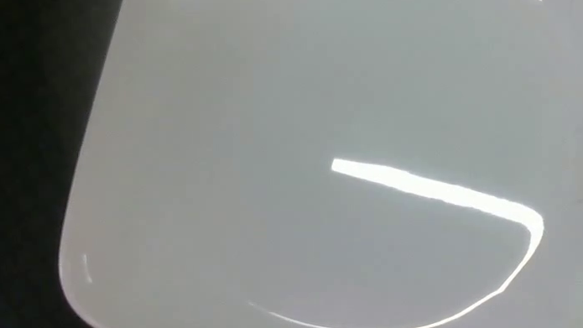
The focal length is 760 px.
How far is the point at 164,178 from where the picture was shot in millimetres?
352

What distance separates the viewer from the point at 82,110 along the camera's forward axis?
362 mm

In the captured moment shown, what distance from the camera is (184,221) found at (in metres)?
0.346

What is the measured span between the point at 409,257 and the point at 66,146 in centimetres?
16.1

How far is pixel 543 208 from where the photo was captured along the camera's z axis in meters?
0.337

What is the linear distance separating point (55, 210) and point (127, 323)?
5.9 cm

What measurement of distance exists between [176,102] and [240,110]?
0.029 m

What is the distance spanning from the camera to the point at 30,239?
34.7cm

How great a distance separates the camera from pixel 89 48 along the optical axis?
37.1 cm

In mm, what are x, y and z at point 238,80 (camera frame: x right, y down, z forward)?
(-24, -39, 363)

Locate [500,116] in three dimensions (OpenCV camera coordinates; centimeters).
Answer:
(9.8, -2.3, 35.1)

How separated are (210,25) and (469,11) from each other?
125 mm

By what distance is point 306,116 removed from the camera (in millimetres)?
356

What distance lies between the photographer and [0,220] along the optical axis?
0.350m

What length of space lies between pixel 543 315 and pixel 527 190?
57 millimetres

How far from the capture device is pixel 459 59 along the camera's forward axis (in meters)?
0.360

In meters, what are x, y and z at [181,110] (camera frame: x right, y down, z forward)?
(-0.050, -0.025, 0.360)

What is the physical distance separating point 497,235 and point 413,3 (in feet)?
0.398
